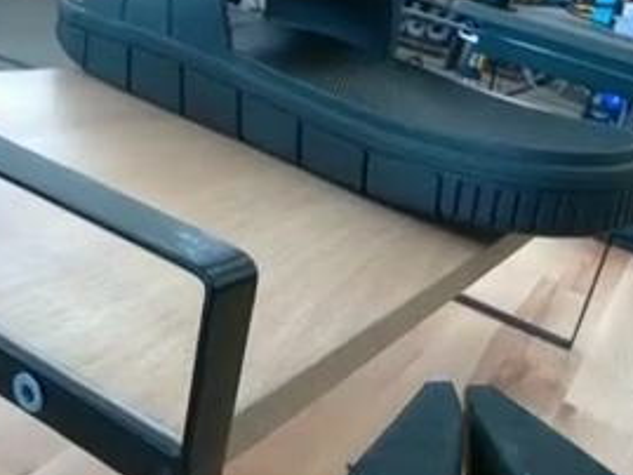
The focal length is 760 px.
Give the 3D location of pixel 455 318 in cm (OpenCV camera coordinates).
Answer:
(8.9, 5.2, 47.6)

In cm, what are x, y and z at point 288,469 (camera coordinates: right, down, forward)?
(-1.2, 10.0, 32.7)

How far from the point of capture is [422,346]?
0.439 m

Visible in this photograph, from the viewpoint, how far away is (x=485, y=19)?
100.7 centimetres

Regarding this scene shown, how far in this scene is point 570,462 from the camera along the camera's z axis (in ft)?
0.247

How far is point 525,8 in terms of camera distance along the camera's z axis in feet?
3.550

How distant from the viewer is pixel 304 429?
35.5 centimetres

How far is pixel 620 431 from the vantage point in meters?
0.390

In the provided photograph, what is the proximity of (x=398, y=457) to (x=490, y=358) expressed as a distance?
37.7 cm

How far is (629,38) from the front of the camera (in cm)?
100.0

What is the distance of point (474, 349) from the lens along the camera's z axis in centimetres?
44.6

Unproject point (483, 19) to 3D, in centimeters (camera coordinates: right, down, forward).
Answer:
(22.3, -28.7, 100.8)

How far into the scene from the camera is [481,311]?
49.2 cm
